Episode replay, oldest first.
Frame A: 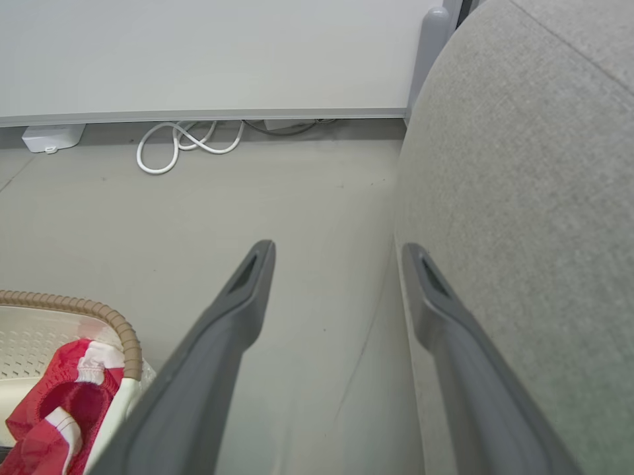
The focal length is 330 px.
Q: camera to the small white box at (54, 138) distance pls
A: Depth: 650 mm.
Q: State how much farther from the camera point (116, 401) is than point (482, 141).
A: by 50 mm
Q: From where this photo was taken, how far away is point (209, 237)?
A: The depth is 508 mm.
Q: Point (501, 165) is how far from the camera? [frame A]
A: It's roughly 141 mm from the lens.
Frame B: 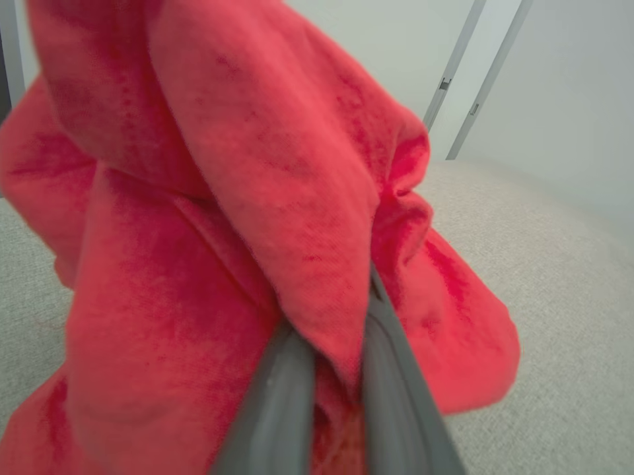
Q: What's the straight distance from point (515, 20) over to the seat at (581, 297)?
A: Estimated: 911 mm.
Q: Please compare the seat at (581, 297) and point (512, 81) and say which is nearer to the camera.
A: Should be the seat at (581, 297).
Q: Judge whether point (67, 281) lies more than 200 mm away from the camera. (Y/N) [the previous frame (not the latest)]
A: Y
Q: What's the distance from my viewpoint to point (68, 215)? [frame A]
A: Approximately 549 mm.
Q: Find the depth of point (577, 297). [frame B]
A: Looks like 315 mm.
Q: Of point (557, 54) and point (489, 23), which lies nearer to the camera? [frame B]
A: That would be point (557, 54).
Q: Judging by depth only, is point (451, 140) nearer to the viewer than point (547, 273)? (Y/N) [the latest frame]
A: N
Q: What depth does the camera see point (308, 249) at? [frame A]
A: Roughly 487 mm from the viewpoint.
